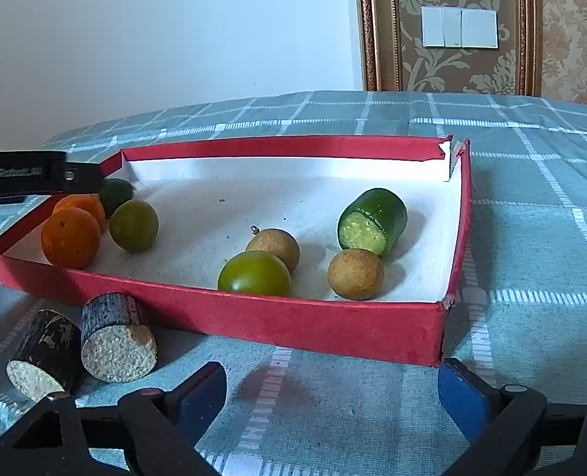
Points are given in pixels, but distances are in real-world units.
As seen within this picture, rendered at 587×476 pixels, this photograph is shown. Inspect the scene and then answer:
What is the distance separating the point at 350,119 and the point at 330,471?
1.383ft

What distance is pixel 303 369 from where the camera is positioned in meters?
0.17

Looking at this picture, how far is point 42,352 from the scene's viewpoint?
155 millimetres

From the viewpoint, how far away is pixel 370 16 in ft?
2.38

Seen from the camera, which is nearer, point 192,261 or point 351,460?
point 351,460

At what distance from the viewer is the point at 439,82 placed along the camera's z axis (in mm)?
802

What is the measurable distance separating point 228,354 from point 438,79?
0.80m

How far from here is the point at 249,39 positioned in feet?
2.73

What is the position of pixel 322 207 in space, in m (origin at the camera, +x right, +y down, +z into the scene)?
(0.020, -0.021, 0.287)

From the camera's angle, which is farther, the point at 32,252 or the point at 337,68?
the point at 337,68

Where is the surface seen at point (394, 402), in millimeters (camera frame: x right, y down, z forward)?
(38, 63, 147)

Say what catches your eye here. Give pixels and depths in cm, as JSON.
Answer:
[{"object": "white floor", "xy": [202, 218], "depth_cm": 29.7}]

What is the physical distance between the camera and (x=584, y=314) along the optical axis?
0.543ft

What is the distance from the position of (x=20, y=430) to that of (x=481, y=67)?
37.22 inches

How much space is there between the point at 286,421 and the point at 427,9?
83.4cm

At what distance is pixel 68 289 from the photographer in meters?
0.21

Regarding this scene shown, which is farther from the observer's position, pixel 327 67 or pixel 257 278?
pixel 327 67

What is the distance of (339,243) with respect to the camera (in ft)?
0.76
